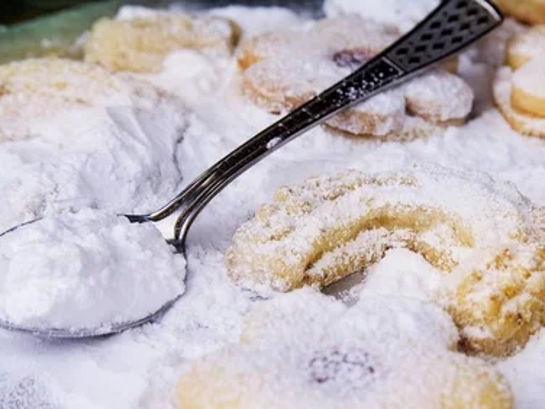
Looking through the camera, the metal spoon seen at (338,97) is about 28.0 centimeters away.
